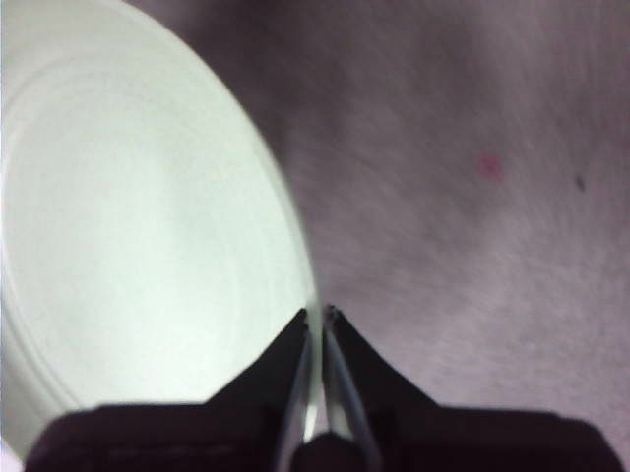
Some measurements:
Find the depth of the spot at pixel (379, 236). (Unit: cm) 22.9 cm
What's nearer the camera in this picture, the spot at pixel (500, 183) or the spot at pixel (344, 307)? the spot at pixel (500, 183)
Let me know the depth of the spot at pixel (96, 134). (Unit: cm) 16.8 cm
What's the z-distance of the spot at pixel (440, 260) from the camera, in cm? 21.8 cm
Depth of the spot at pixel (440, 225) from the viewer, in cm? 21.6 cm
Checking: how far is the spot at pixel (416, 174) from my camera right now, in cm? 21.8 cm
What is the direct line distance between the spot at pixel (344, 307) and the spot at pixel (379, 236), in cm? 4.4 cm
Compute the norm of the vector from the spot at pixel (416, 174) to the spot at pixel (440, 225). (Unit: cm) 2.8 cm
